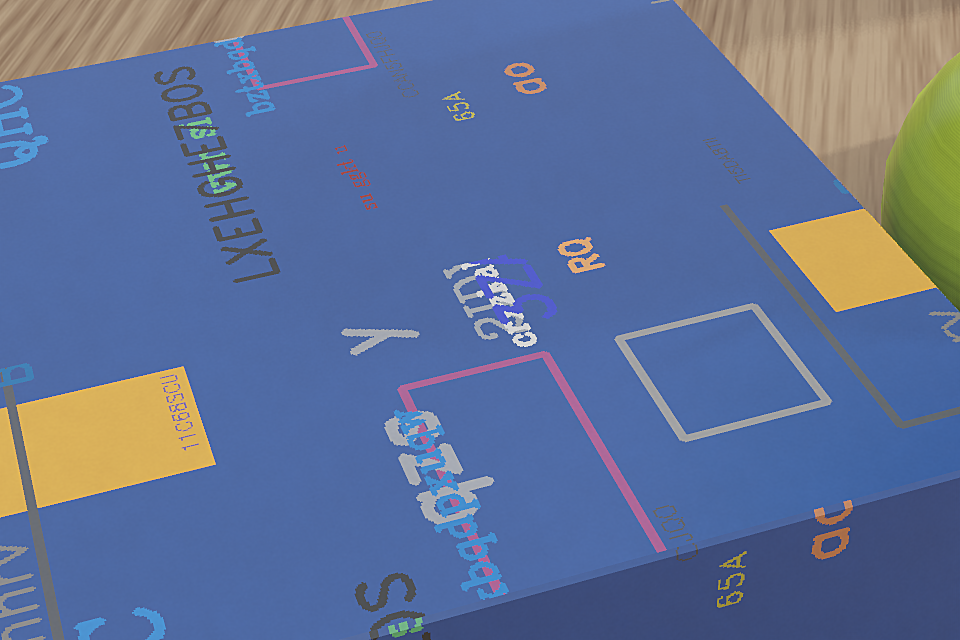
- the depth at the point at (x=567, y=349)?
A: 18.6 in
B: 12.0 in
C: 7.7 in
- B
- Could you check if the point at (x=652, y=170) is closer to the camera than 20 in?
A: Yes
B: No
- A
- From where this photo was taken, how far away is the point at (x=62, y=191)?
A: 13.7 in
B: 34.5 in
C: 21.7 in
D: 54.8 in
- A
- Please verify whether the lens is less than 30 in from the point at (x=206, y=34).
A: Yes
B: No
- A
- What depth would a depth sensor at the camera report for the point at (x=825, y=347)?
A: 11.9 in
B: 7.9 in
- A
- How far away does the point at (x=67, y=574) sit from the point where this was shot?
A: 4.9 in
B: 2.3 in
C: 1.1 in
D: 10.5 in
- D
